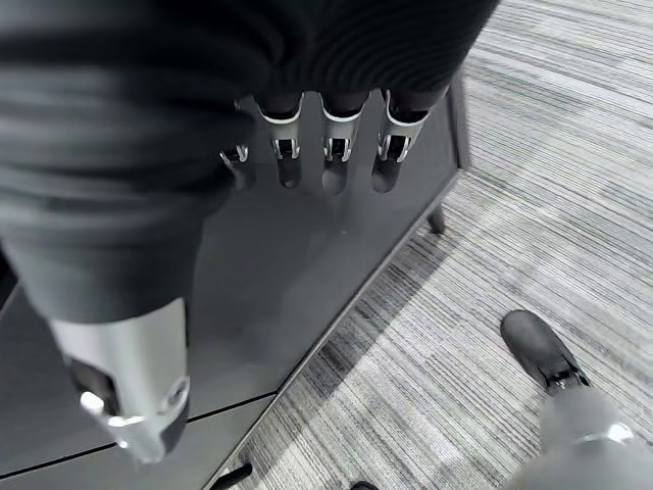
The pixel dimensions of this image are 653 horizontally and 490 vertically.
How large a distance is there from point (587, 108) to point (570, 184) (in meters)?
0.144

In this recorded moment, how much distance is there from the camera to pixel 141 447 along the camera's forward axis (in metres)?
0.075

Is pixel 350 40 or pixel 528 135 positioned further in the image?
pixel 528 135

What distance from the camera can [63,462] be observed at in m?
0.222

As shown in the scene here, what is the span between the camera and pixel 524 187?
56.8 centimetres

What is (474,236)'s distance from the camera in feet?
1.921

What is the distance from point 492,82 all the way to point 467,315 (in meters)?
0.466

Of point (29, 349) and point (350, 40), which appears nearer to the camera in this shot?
point (350, 40)

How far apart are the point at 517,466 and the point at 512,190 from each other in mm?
444

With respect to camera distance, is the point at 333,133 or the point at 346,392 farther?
the point at 346,392

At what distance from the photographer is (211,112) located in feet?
0.179

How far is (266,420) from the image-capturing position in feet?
2.282

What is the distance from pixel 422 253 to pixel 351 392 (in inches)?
11.79

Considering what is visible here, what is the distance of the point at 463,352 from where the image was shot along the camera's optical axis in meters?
0.551

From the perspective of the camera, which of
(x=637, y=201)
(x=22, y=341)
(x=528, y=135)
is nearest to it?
(x=22, y=341)

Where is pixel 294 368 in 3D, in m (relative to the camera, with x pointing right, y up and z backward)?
(-0.021, -0.142, -0.430)

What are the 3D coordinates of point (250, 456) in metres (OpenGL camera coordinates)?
(-0.127, -0.418, -0.695)

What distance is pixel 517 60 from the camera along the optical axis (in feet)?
2.067

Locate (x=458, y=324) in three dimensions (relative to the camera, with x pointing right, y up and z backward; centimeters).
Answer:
(25.9, -11.0, -56.5)

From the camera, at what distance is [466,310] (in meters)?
0.563

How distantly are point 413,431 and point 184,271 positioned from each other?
1.994 ft

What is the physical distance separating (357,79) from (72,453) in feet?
0.946

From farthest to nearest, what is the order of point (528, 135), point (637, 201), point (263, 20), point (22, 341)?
1. point (528, 135)
2. point (637, 201)
3. point (22, 341)
4. point (263, 20)
